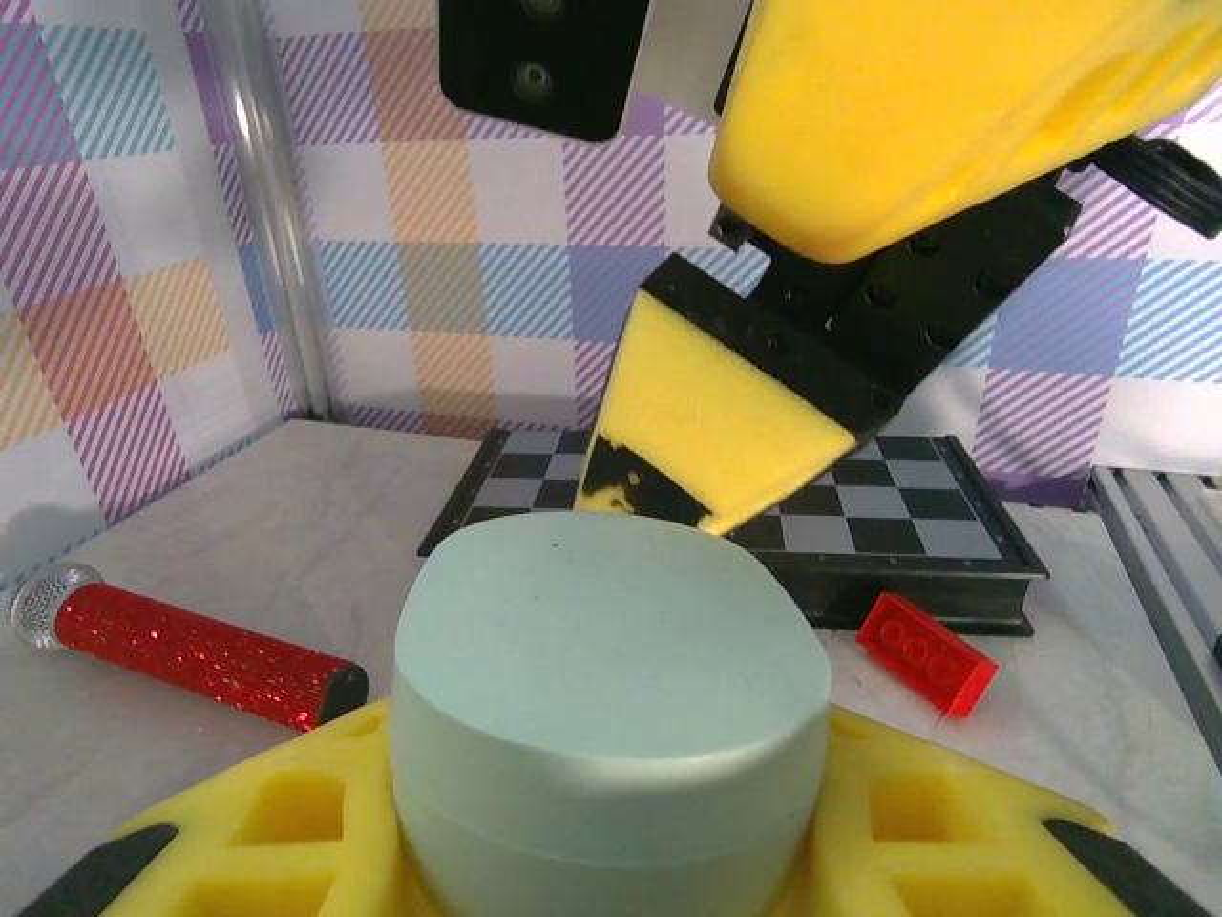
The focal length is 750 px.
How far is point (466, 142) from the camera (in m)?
0.648
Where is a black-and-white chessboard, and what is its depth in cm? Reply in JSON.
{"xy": [905, 520], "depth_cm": 45.8}
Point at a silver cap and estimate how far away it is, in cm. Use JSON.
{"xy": [41, 597], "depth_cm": 42.1}
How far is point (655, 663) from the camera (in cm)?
6.3
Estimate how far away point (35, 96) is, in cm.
51.9
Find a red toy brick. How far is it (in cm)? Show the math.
Pixel: (905, 640)
Edge pixels: (869, 614), (980, 695)
Apparent span = √((980 - 869)² + (695 - 614)²) = 137 px
True span ≈ 6.7 cm
Depth = focal length · true span / apparent span = 750 · 6.7 / 137 = 36.7 cm
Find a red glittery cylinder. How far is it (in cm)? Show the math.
Pixel: (294, 686)
Edge pixels: (199, 692), (222, 621)
Apparent span = √((222 - 199)² + (692 - 621)²) = 75 px
True span ≈ 3.7 cm
Depth = focal length · true span / apparent span = 750 · 3.7 / 75 = 37.0 cm
